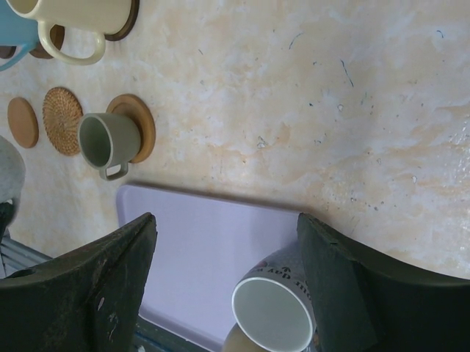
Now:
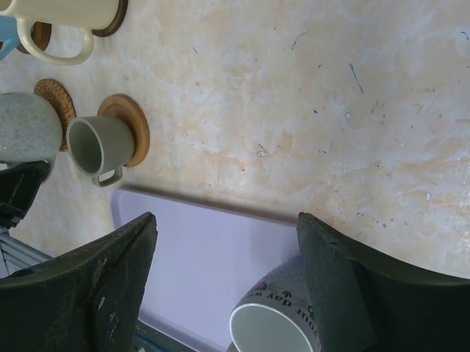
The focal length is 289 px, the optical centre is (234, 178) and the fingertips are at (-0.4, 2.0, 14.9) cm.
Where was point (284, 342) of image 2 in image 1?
[284, 313]
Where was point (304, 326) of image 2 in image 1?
[302, 296]
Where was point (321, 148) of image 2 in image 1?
[316, 138]
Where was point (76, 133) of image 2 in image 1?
[86, 128]
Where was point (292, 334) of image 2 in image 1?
[291, 305]
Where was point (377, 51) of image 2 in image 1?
[364, 49]
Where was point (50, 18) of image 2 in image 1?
[67, 22]
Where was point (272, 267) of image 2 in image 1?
[271, 251]
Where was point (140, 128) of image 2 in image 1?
[147, 125]
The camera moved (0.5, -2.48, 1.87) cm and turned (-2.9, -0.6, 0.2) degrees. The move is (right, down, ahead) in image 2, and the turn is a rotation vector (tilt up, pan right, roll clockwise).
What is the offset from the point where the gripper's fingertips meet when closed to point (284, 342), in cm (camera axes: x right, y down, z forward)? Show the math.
Same point in image 1: (284, 313)
Lens distortion: small
Without the rotation = (284, 313) rotated by (2.9, 0.6, -0.2) degrees = (286, 296)
Disparity in y = 296 − 342 = -46 px
Pixels from centre = 296 − 178 = 118 px
Depth = (focal length × move down − pixels from centre × move ahead) / disparity = (289 × (-2.48) − 118 × 1.87) / (-46) = (-716.72 − 220.66) / (-46) = -937.38 / (-46) = 20.4 cm
Right of the camera = (x − centre x) × depth / focal length = (284 − 234) × 20.4 / 289 = 3.5 cm
Down from the camera = (y − centre y) × depth / focal length = (342 − 178) × 20.4 / 289 = 11.6 cm
From the fingertips = (right, down, depth) − fingertips = (3.5, 11.6, 20.4) − (-0.4, 2.0, 14.9) = (3.9, 9.6, 5.5) cm
Between the fingers? no
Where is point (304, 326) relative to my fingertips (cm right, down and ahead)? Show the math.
Same point in image 1: (302, 296)
Lens distortion: small
Without the rotation = (302, 296) rotated by (2.9, 0.6, -0.2) degrees = (304, 279)
Disparity in y = 279 − 326 = -47 px
Pixels from centre = 279 − 178 = 101 px
Depth = (focal length × move down − pixels from centre × move ahead) / disparity = (289 × (-2.48) − 101 × 1.87) / (-47) = (-716.72 − 188.87) / (-47) = -905.59 / (-47) = 19.3 cm
Right of the camera = (x − centre x) × depth / focal length = (304 − 234) × 19.3 / 289 = 4.7 cm
Down from the camera = (y − centre y) × depth / focal length = (326 − 178) × 19.3 / 289 = 9.9 cm
From the fingertips = (right, down, depth) − fingertips = (4.7, 9.9, 19.3) − (-0.4, 2.0, 14.9) = (5.1, 7.9, 4.4) cm
Between the fingers? no
